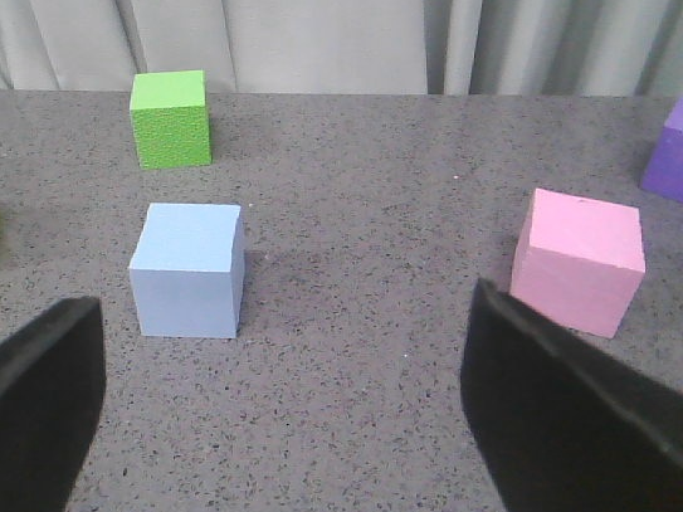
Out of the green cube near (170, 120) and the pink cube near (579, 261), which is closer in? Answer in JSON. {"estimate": "pink cube"}
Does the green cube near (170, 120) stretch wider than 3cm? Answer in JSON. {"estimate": true}
